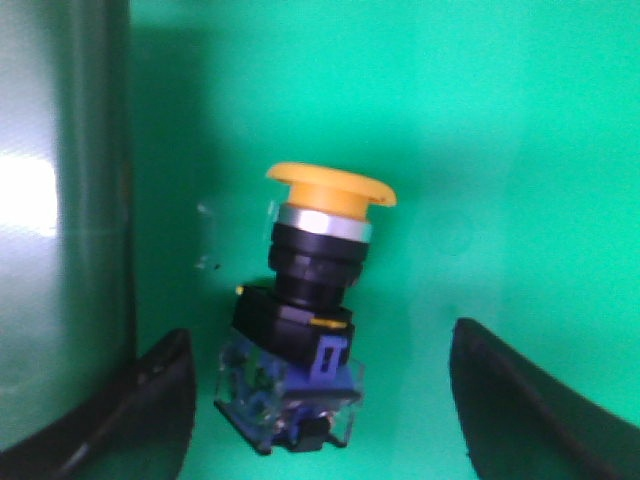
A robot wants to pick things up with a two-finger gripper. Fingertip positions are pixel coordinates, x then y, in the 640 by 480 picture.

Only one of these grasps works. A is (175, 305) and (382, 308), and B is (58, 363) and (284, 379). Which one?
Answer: A

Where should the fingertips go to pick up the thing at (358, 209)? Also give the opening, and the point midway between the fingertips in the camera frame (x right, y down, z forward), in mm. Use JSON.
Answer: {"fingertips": [[198, 289], [372, 312]], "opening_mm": 55, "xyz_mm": [-9, 23, 153]}

